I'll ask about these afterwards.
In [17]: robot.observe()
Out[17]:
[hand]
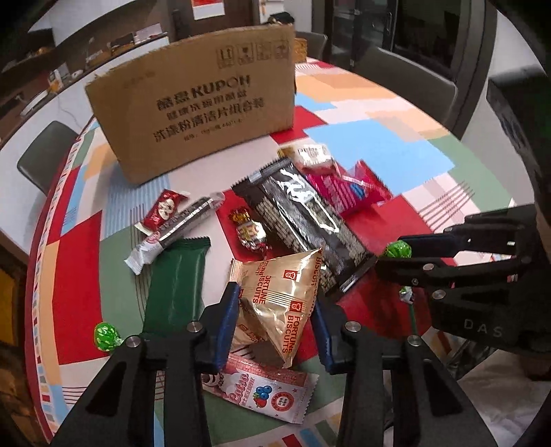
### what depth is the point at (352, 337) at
71 millimeters

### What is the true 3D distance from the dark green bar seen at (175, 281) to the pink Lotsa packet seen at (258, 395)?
103 millimeters

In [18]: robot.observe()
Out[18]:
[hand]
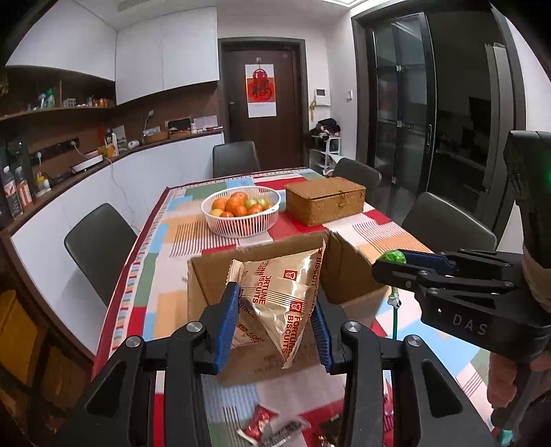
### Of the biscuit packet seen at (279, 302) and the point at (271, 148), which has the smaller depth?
the biscuit packet seen at (279, 302)

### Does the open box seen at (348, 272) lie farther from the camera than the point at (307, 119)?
no

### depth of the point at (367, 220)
654 millimeters

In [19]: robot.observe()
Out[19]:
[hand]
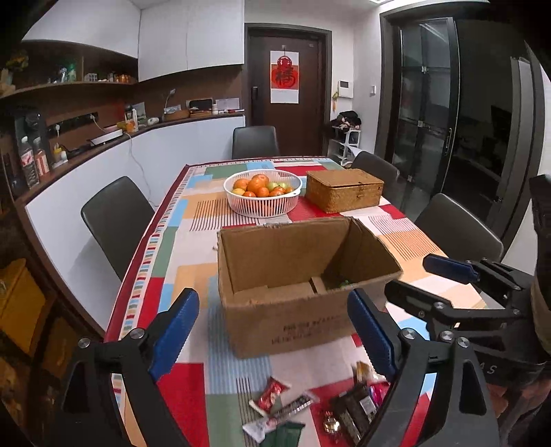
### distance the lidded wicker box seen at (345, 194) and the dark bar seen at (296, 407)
581 millimeters

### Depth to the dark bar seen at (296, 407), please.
209 millimeters

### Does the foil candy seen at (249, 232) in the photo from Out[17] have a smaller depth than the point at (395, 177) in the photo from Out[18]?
yes

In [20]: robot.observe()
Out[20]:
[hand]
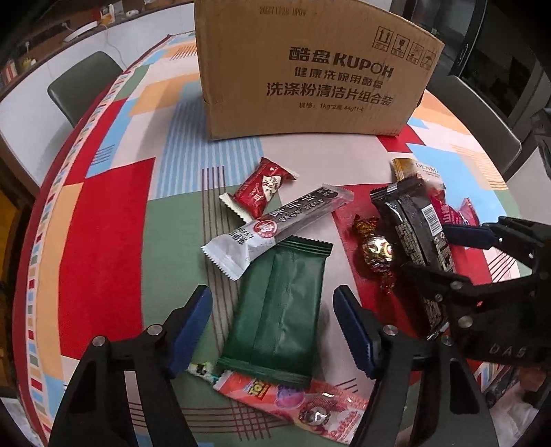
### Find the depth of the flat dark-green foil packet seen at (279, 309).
113 millimeters

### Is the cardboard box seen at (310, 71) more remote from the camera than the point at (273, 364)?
yes

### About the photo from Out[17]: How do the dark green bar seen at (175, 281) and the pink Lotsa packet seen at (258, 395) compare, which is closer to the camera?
the pink Lotsa packet

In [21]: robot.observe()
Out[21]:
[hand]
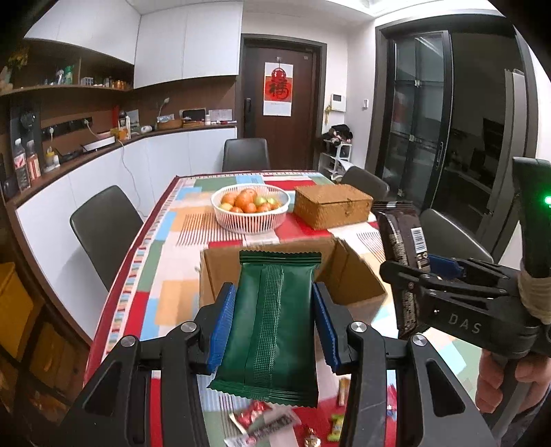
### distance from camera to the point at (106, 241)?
644 millimeters

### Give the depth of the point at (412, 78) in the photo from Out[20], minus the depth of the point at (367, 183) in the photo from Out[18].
-691 millimeters

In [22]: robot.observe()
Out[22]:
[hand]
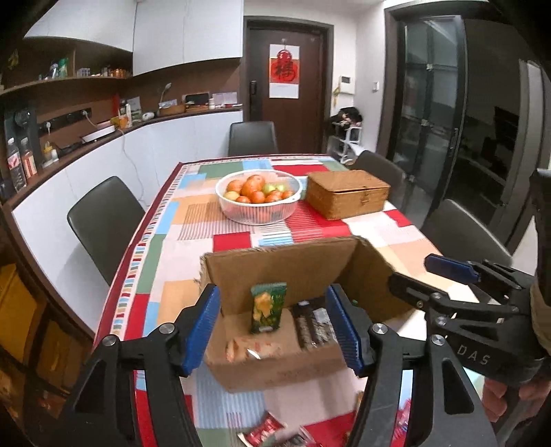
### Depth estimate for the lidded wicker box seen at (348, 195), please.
564 millimeters

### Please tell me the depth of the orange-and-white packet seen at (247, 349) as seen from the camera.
290 millimeters

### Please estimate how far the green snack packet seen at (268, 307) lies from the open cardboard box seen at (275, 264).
60 millimeters

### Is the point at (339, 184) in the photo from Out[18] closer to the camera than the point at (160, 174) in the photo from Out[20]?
no

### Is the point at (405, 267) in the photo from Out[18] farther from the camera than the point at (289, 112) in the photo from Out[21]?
no

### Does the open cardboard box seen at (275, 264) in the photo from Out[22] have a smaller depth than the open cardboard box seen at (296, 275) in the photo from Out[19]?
yes

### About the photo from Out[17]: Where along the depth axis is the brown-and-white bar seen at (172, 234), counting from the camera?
164 millimeters

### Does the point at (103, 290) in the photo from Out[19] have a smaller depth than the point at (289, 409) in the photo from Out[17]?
no

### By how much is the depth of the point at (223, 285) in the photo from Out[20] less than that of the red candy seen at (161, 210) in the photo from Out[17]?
52 millimeters

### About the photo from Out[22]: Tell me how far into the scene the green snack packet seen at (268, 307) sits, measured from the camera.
278 millimeters

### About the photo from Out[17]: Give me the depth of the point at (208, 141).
229 millimeters

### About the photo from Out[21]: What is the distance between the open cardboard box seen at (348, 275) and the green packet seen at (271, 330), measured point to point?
271 millimeters

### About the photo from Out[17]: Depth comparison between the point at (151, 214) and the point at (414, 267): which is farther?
the point at (151, 214)

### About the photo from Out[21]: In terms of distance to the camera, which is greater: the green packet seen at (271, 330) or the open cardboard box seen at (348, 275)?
the open cardboard box

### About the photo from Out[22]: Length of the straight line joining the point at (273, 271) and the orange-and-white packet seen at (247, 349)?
130 millimeters

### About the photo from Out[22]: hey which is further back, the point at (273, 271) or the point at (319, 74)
the point at (319, 74)

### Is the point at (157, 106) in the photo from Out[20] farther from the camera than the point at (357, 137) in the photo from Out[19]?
no

